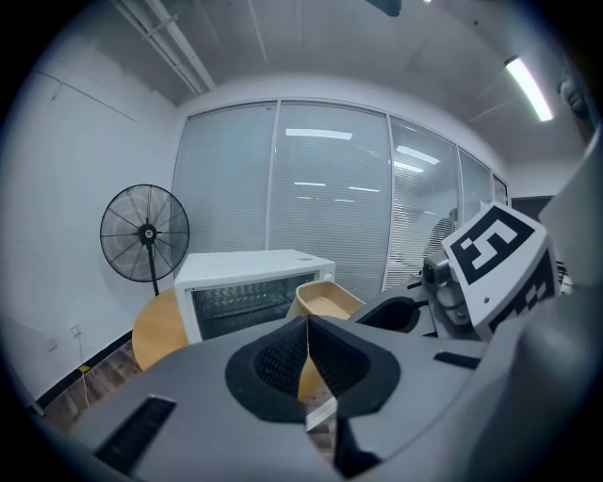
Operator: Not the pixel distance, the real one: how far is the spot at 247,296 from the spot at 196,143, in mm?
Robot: Around 1612 millimeters.
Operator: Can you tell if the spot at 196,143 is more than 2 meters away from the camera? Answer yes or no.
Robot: No
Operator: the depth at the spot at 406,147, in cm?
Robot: The depth is 107.3 centimeters.
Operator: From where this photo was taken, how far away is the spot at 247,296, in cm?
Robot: I'd estimate 52.8 centimeters.
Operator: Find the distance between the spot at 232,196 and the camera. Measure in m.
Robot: Somewhere near 1.140 meters.
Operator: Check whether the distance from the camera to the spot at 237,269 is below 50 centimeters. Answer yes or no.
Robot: Yes
